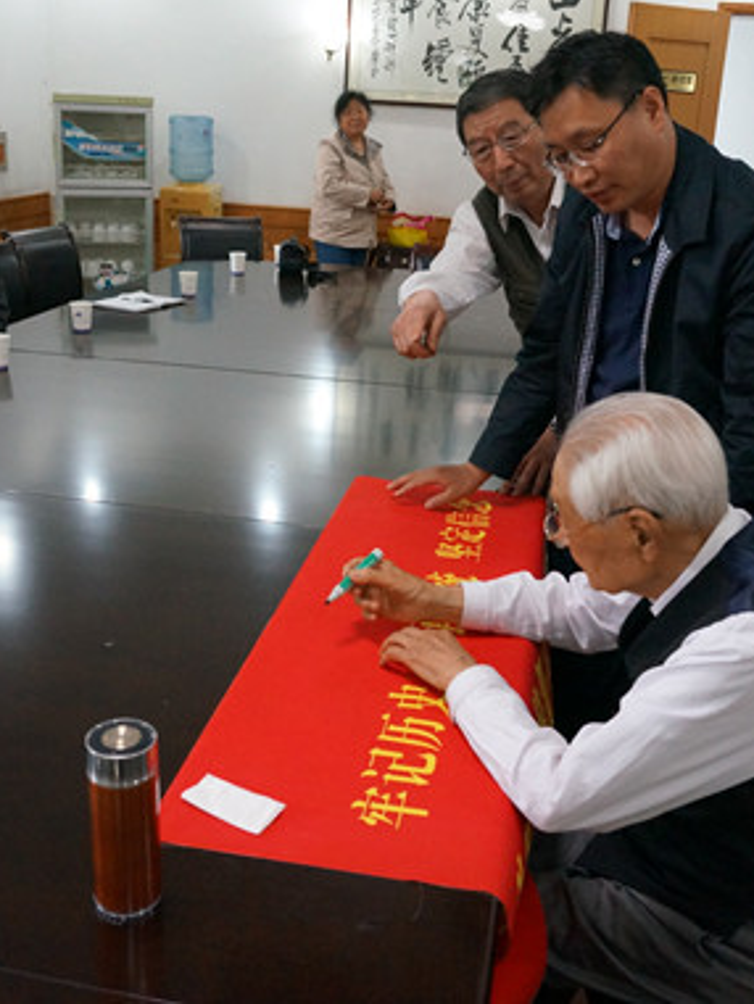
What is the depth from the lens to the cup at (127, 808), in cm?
99.4
